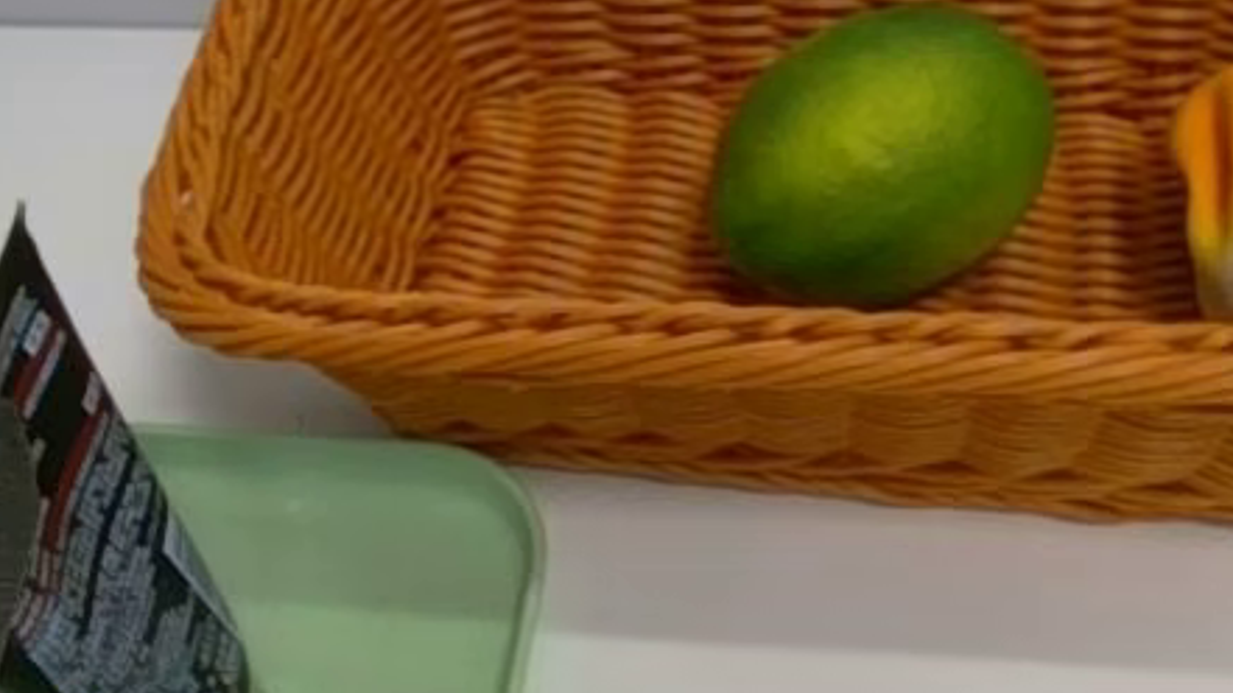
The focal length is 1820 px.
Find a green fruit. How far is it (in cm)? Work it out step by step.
Pixel: (879, 169)
Opposite edges: (719, 153), (1049, 153)
Span in pixels = 1049 - 719 = 330 px
Physical span ≈ 7.5 cm
Distance = focal length · physical span / span in pixels = 1820 · 7.5 / 330 = 41.4 cm
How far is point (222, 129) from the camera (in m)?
0.396
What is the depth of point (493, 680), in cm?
40.8
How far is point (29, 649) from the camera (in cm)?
31.0
